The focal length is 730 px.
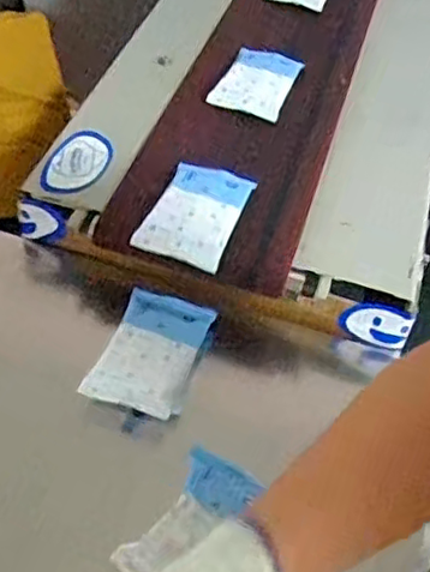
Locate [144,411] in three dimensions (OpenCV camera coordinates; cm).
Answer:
(-6.3, 11.2, 68.1)

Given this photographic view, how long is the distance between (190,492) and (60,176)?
0.36 meters

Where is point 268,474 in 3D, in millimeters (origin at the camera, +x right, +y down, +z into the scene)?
(61, 208, 843)

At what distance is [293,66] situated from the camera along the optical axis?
92.0 cm

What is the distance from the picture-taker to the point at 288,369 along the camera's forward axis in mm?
831

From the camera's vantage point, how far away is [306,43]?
105.3 centimetres

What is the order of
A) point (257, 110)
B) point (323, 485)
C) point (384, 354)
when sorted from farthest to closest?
point (257, 110) > point (384, 354) > point (323, 485)

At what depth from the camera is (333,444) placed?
390 mm

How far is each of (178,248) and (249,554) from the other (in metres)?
0.40

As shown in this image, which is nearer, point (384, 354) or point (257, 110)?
point (384, 354)

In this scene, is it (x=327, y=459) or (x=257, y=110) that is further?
(x=257, y=110)

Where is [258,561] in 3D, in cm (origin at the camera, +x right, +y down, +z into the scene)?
(2.0, 12.3, 34.4)

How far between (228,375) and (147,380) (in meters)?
0.16

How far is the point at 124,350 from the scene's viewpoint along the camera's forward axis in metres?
0.71

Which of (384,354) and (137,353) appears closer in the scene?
(137,353)

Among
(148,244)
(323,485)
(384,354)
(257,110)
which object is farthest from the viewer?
(257,110)

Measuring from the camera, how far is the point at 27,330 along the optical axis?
957 millimetres

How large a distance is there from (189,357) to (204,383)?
0.383 feet

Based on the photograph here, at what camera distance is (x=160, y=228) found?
0.72 metres

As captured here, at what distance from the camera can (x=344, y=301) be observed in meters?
0.74

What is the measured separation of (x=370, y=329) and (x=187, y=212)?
0.23m

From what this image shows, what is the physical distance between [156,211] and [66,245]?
0.463ft

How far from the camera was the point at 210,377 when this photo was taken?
2.715 ft
